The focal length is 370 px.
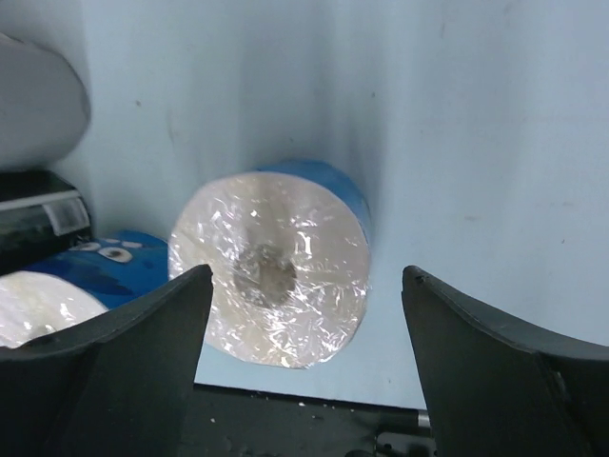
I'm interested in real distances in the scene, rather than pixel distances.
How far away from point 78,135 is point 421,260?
288 mm

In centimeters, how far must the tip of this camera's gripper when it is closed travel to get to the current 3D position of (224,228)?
6.1

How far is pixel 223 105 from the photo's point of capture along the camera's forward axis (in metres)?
0.276

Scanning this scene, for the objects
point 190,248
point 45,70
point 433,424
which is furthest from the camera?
point 45,70

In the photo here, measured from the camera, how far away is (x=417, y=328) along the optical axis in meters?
0.128

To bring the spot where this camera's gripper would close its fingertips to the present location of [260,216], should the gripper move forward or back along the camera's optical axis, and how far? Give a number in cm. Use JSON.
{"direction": "forward", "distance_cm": 3.6}

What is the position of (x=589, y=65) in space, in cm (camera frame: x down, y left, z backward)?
(-10.3, -17.5, -22.9)

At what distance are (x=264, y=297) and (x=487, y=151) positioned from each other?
178 millimetres

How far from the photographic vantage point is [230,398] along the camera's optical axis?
1.109 feet

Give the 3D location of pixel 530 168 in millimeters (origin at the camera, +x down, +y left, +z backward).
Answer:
(-42, -149, -249)

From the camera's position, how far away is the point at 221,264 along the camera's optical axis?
19.6 cm

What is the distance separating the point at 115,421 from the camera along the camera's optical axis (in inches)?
3.03

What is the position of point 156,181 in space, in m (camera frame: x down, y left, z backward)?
(-0.040, 0.124, -0.301)

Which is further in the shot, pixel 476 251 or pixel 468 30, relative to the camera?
pixel 476 251

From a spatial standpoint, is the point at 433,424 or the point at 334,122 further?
the point at 334,122

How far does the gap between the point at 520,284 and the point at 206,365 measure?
0.269 metres

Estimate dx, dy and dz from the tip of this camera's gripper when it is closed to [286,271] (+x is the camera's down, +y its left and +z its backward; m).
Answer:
(0.004, 0.010, -0.043)

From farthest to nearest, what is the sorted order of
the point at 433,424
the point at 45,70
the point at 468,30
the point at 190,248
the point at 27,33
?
the point at 27,33 > the point at 45,70 > the point at 468,30 > the point at 190,248 > the point at 433,424

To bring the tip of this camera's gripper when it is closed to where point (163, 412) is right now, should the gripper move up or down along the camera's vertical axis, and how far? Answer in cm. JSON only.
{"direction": "down", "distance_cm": 3.3}

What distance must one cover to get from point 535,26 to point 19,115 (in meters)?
0.334

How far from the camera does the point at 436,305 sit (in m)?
0.108

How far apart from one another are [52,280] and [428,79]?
267 mm

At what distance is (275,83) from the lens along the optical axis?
0.266 m

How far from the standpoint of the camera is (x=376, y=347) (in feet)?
0.989

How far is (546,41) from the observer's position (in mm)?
231

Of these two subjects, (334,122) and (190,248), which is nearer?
(190,248)

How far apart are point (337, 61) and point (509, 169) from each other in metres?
0.139
